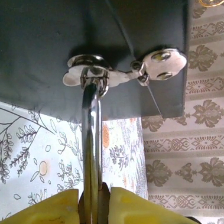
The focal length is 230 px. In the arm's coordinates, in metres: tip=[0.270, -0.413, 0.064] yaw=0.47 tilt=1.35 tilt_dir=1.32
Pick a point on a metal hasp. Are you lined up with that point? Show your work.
Metal hasp: pixel (94, 75)
Spot straight below the gripper: (3, 202)
Gap right in the picture ≈ -0.036 m (measured parallel to the ground, though from here the point appears right of the landing spot)
Gap up in the picture ≈ 0.035 m
Picture right, in the arm's axes = (cos(yaw), sin(yaw)) = (cos(0.47), sin(0.47)) = (0.892, 0.453)
Picture up, in the arm's axes = (-sin(yaw), cos(yaw)) = (-0.453, 0.892)
Move = gap right × picture right + gap up × picture up = -0.036 × (0.892, 0.453) + 0.035 × (-0.453, 0.892) = (-0.048, 0.015) m
New position = tip + move = (0.270, -0.413) + (-0.048, 0.015) = (0.222, -0.398) m
Length of the move = √((-0.048)² + 0.015²) = 0.050 m
Lined up (within 0.02 m)? 0.050 ≥ 0.02, so no
